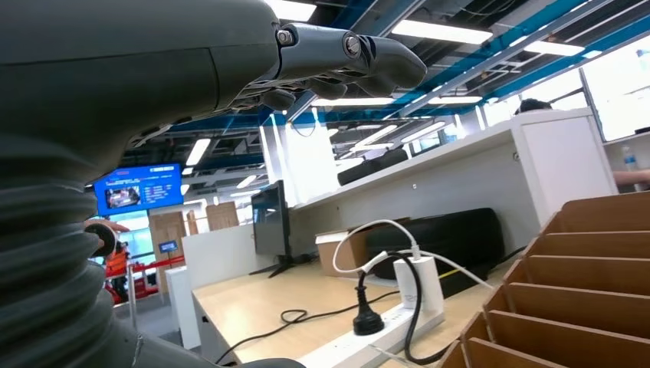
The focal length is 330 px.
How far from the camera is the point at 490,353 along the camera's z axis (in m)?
0.18

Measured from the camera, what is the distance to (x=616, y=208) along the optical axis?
0.710 feet

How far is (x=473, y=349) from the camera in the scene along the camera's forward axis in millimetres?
187

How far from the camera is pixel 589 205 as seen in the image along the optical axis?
23.0 centimetres
